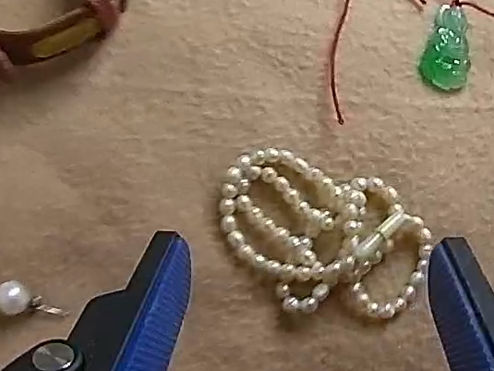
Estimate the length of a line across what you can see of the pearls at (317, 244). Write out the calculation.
Actual size ~ 3.8 cm
Edges: (296, 316), (336, 180)
Size in pixels = sqrt((336 - 296)**2 + (316 - 180)**2) = 142 px
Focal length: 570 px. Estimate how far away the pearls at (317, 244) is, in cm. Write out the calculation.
Distance = focal length * actual size / size in pixels = 570 * 3.8 / 142 = 15.3 cm
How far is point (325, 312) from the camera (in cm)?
14.4
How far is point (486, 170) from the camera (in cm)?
17.3
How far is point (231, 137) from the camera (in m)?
0.155
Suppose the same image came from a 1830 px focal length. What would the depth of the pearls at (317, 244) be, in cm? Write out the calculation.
Distance = focal length * actual size / size in pixels = 1830 * 3.8 / 142 = 49.0 cm
